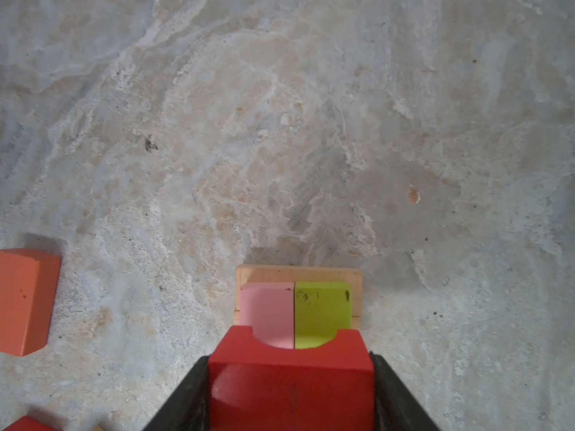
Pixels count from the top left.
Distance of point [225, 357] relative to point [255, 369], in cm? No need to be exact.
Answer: Best guess: 1 cm.
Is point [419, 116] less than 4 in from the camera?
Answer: No.
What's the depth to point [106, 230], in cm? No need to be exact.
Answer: Maybe 17 cm.
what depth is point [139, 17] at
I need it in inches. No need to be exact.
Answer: Point [139, 17] sits about 7 in away.
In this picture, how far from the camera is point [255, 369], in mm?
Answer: Close to 71 mm.
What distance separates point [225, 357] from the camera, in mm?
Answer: It's roughly 75 mm from the lens.
